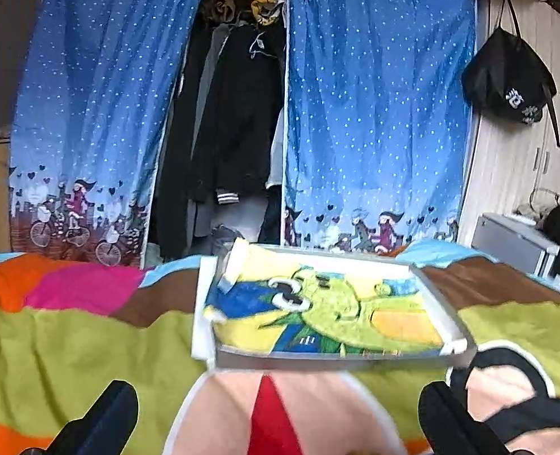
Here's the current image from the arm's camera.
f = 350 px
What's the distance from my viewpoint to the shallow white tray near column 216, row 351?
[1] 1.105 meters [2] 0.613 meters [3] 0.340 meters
3
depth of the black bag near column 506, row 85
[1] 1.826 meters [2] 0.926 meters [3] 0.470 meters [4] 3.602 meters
2
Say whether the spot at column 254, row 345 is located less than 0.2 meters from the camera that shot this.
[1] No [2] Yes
1
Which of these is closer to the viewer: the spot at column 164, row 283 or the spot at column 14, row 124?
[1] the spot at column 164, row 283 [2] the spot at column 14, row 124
1
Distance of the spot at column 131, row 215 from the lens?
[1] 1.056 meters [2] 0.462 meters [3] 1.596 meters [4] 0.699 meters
1
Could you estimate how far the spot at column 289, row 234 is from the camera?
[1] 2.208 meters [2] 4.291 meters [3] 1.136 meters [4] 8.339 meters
3
